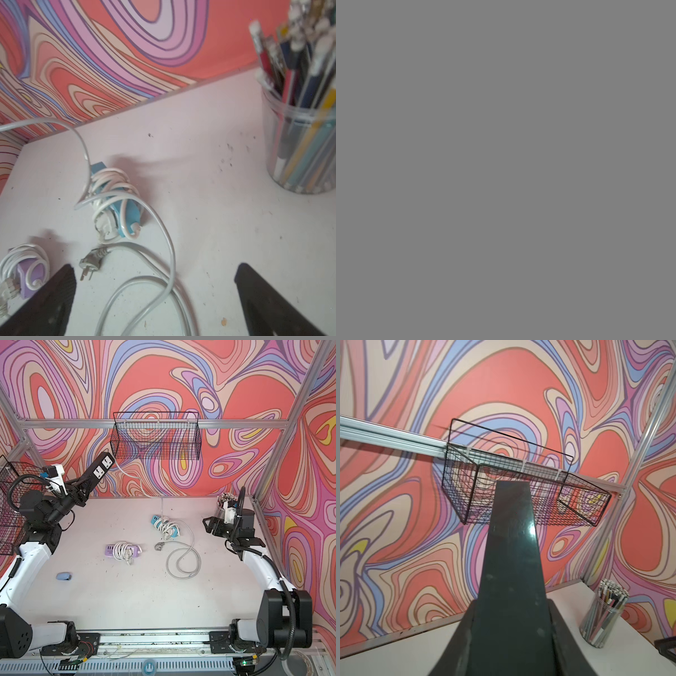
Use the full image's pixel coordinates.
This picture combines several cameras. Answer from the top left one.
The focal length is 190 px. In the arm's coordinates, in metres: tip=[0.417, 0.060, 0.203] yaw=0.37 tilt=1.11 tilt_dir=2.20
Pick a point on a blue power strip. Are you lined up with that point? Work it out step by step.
Blue power strip: pixel (116, 200)
Spot straight below the gripper: (225, 290)
Offset right in the image ~ -0.131 m
Offset up in the image ~ 0.110 m
Image right, in the arm's axes = (cos(yaw), sin(yaw)) = (cos(0.37), sin(0.37)) = (0.932, 0.362)
Image up, in the arm's axes = (-sin(yaw), cos(yaw)) = (-0.362, 0.932)
Move = offset right * image right + offset up * image up = -0.131 * (0.932, 0.362) + 0.110 * (-0.362, 0.932) = (-0.162, 0.055) m
Target = tip + move = (0.417, 0.060) + (-0.162, 0.055) = (0.255, 0.115) m
Distance to move = sqrt((-0.162)**2 + 0.055**2) = 0.171 m
Lined up (within 0.02 m)? 0.171 >= 0.02, so no
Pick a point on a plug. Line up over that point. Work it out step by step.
Plug: pixel (90, 261)
Spot straight below the gripper: (225, 290)
Offset right in the image ~ -0.215 m
Offset up in the image ~ 0.040 m
Image right, in the arm's axes = (cos(yaw), sin(yaw)) = (cos(0.37), sin(0.37)) = (0.932, 0.362)
Image up, in the arm's axes = (-sin(yaw), cos(yaw)) = (-0.362, 0.932)
Move = offset right * image right + offset up * image up = -0.215 * (0.932, 0.362) + 0.040 * (-0.362, 0.932) = (-0.215, -0.041) m
Target = tip + move = (0.417, 0.060) + (-0.215, -0.041) = (0.202, 0.019) m
Distance to move = sqrt((-0.215)**2 + (-0.041)**2) = 0.219 m
Lined up already (within 0.02 m)? 0.219 >= 0.02, so no
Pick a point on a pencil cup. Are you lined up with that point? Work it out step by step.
Pencil cup: pixel (316, 130)
Spot straight below the gripper: (225, 290)
Offset right in the image ~ 0.112 m
Offset up in the image ~ 0.096 m
Image right, in the arm's axes = (cos(yaw), sin(yaw)) = (cos(0.37), sin(0.37)) = (0.932, 0.362)
Image up, in the arm's axes = (-sin(yaw), cos(yaw)) = (-0.362, 0.932)
Move = offset right * image right + offset up * image up = 0.112 * (0.932, 0.362) + 0.096 * (-0.362, 0.932) = (0.070, 0.130) m
Target = tip + move = (0.417, 0.060) + (0.070, 0.130) = (0.487, 0.190) m
Distance to move = sqrt(0.070**2 + 0.130**2) = 0.148 m
Lined up (within 0.02 m)? 0.148 >= 0.02, so no
